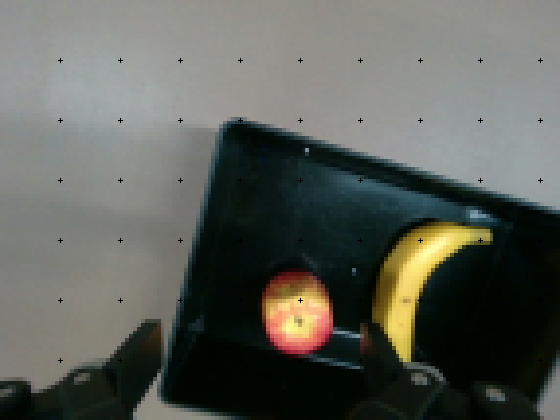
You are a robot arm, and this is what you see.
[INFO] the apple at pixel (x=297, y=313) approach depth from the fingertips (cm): 13.9
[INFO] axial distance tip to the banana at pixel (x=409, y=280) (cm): 16.7
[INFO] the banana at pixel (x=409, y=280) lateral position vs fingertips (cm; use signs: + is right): 13.4
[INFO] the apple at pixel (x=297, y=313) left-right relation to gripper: right
